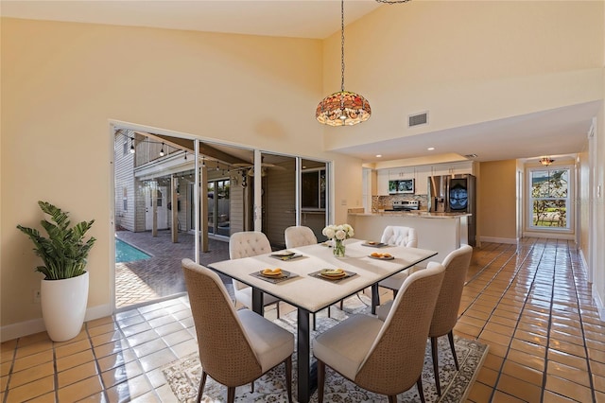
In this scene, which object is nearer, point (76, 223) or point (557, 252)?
point (76, 223)

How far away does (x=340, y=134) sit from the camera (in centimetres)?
509

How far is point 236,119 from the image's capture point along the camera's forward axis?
3.94 meters

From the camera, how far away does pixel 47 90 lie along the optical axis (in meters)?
2.53

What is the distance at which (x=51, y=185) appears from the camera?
2562mm

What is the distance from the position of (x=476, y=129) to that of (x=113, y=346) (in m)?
4.91

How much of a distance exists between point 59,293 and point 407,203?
753cm

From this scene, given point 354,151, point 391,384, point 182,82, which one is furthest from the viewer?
point 354,151

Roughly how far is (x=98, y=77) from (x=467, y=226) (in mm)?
6750

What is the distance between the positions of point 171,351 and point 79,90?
2.75m

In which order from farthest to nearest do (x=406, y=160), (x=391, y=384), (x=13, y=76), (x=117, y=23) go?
(x=406, y=160), (x=117, y=23), (x=13, y=76), (x=391, y=384)

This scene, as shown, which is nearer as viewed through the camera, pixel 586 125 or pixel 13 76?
pixel 13 76

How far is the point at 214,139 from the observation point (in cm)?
369

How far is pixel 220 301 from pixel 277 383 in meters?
0.97

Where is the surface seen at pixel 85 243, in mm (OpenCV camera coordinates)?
(-2292, 444, 2730)

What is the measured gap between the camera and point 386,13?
436 cm

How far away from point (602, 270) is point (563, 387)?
2.01 m

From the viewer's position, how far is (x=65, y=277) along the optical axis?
7.77 ft

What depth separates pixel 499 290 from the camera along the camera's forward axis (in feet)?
11.7

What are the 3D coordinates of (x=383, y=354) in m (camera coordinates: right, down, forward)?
(0.39, 0.74, 1.25)

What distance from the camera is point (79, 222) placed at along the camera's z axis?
267 cm

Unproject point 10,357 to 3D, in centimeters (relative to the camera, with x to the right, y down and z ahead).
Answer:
(-238, 127, 211)

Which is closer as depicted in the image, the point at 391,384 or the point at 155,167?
the point at 391,384
